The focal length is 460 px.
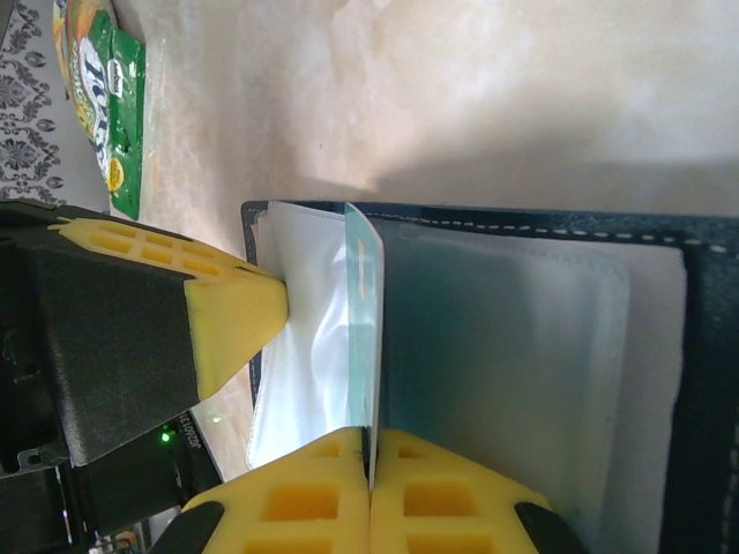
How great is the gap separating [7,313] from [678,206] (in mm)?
132

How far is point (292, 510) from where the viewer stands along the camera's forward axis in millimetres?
71

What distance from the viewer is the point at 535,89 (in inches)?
2.96

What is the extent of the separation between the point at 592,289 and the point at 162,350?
100 mm

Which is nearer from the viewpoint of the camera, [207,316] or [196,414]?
[207,316]

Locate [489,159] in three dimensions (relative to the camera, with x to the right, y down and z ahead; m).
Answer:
(0.022, -0.023, 0.085)

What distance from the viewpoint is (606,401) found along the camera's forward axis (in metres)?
0.068

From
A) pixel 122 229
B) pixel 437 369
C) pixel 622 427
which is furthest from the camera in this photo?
pixel 122 229

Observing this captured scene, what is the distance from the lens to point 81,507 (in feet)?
0.869

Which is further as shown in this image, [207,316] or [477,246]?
[207,316]

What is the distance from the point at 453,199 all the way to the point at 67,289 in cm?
8.8

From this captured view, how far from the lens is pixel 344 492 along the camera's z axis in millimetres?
67

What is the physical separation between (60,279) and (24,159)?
0.452m

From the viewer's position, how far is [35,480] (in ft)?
0.827

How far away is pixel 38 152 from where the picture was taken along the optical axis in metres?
0.445

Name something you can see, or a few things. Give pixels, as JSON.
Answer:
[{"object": "teal credit card", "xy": [365, 312]}]

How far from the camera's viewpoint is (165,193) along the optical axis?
276 mm

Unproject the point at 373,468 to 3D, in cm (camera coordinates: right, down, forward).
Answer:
(0.1, 2.9, 7.1)
